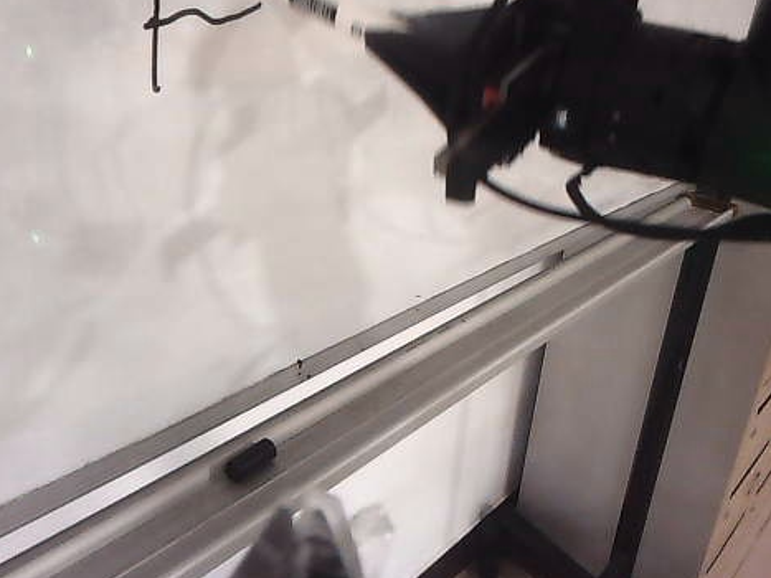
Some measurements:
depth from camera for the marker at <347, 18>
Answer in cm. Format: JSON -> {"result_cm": 36.2}
